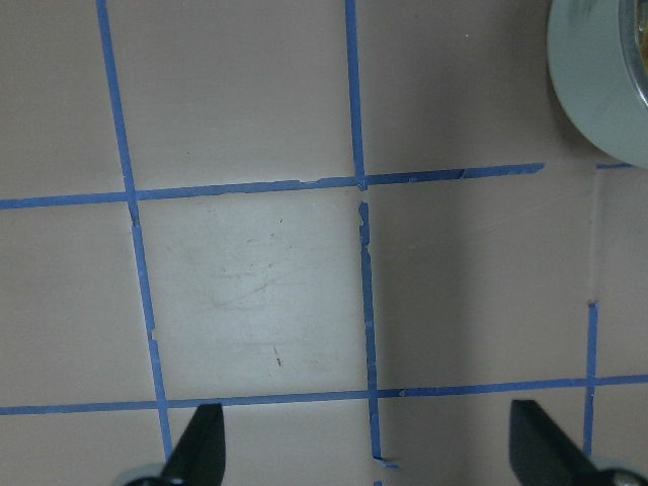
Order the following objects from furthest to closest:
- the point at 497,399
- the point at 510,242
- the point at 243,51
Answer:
the point at 497,399 > the point at 510,242 > the point at 243,51

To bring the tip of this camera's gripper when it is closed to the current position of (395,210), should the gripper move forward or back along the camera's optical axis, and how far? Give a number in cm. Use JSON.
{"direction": "forward", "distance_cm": 32.6}

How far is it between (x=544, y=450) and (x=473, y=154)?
39.2 cm

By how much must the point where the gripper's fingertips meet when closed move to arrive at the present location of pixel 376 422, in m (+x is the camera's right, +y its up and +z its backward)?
(0.044, -0.145, -0.374)

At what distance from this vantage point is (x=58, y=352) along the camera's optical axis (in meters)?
0.53

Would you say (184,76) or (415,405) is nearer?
(184,76)

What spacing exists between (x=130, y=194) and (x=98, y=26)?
165 millimetres

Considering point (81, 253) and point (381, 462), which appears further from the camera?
point (381, 462)

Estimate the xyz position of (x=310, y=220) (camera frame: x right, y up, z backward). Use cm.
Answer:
(-1.7, 2.6, -49.0)

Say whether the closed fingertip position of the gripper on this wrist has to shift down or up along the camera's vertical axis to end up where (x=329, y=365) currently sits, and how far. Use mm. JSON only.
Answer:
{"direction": "down", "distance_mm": 76}

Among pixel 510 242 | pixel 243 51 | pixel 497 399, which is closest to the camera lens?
pixel 243 51

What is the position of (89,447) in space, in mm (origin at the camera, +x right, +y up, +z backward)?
(-279, -238, -550)

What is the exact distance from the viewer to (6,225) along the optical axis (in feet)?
1.64

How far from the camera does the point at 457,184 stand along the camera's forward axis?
480 millimetres

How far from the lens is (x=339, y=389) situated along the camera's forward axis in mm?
528

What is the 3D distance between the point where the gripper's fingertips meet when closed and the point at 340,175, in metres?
0.34

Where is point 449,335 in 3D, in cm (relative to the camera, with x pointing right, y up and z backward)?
(13.3, -9.9, -51.2)

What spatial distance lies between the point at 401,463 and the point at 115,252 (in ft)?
1.31

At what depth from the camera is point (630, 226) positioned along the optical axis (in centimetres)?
48.3

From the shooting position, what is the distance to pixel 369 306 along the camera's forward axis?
0.51m

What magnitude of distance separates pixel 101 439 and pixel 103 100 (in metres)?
0.38

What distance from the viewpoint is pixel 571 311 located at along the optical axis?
1.650 ft

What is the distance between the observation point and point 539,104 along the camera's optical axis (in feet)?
1.52

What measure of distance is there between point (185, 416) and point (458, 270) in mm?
348

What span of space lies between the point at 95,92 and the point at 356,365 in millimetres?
393

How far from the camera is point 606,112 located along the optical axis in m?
0.39

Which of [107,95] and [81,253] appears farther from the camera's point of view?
[81,253]
